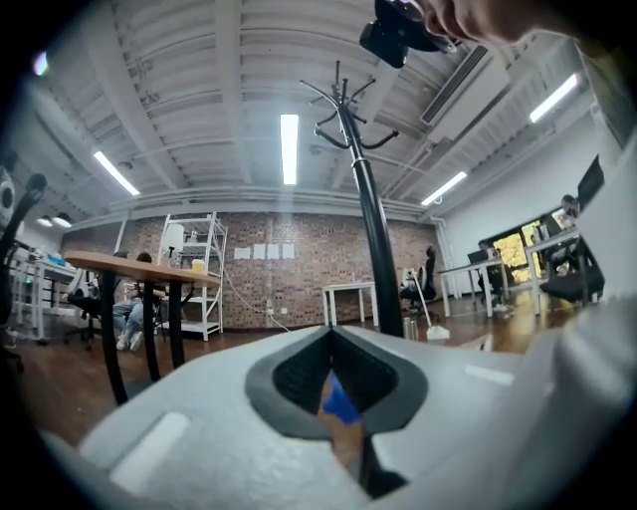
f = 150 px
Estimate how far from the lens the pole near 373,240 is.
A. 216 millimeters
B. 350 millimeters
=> B. 350 millimeters
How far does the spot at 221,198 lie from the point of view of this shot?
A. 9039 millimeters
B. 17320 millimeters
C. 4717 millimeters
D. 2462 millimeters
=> D. 2462 millimeters
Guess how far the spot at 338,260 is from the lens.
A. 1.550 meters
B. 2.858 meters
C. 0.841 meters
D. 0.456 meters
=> B. 2.858 meters
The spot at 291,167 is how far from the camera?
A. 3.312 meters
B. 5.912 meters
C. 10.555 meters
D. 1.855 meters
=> D. 1.855 meters
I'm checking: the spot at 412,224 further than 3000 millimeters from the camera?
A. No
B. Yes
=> B. Yes
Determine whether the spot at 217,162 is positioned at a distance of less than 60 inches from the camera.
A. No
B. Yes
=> A. No
